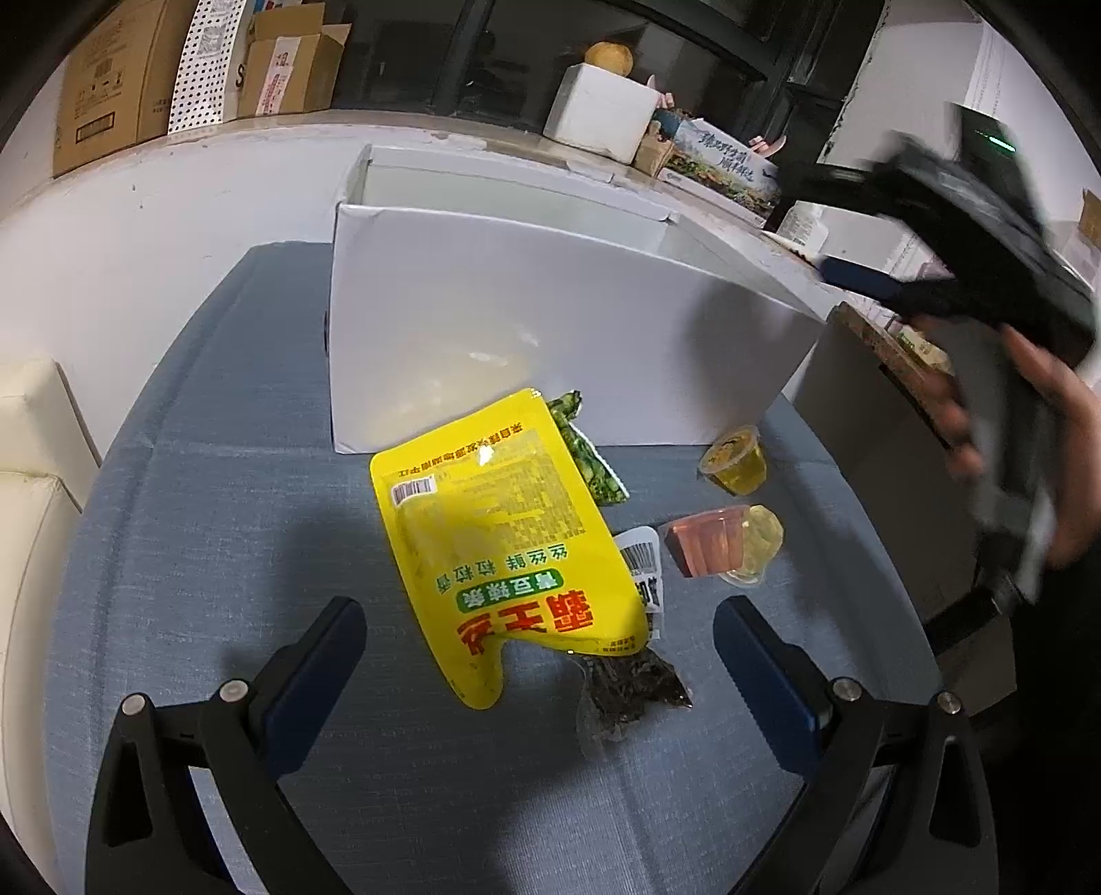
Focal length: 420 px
Is the yellow snack bag at pixel (502, 545) narrower than a width of 0.05 m? Answer yes or no.
Answer:
no
Which 3D move takes the yellow snack bag at pixel (502, 545) to the white box at pixel (464, 306), stated as camera left/right, up/down and forward/back distances? Use m.
Answer:
left: 0.015 m, up: 0.091 m, back: 0.007 m
In this photo, which way must the white box at pixel (464, 306) travel vertically to reach the green packet at pixel (602, 480): up or down?
Answer:
down
